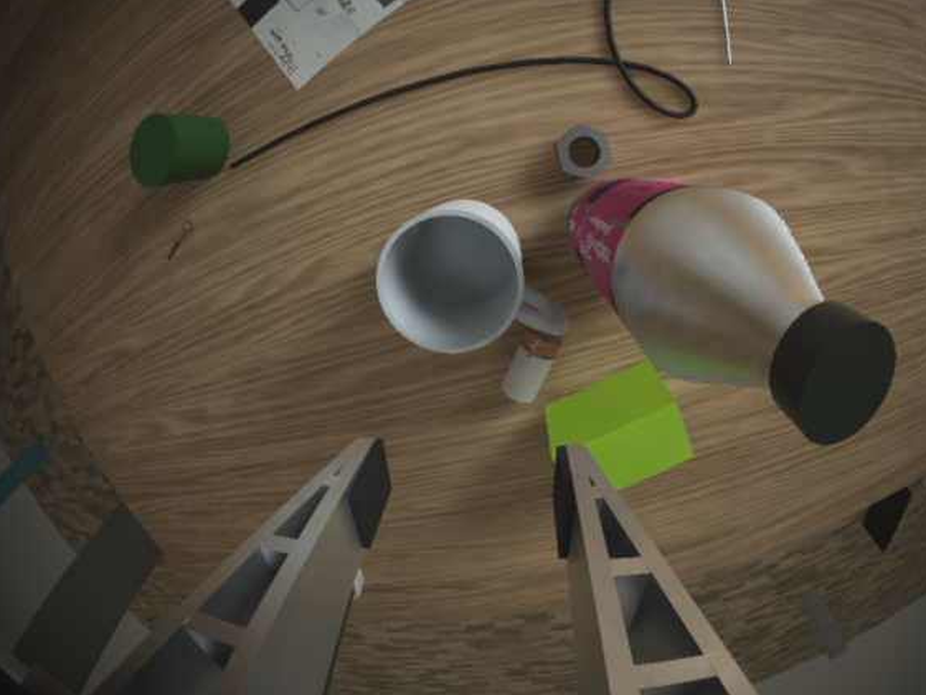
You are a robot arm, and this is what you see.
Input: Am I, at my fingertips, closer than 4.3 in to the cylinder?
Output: No.
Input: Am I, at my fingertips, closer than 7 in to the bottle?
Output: Yes.
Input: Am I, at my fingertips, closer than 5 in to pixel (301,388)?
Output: No.
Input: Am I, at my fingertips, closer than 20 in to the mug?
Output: Yes.
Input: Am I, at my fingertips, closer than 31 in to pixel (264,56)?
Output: Yes.
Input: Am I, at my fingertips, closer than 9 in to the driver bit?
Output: No.
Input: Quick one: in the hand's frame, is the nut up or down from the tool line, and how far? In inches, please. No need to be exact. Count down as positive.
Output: -3
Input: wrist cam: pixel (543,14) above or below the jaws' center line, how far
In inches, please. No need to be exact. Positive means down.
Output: -7
